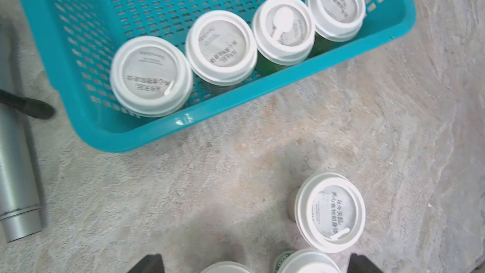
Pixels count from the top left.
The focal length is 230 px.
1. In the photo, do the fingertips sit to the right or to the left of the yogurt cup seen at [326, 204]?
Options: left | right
left
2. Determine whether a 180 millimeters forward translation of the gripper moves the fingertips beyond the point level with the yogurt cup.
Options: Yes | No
Yes
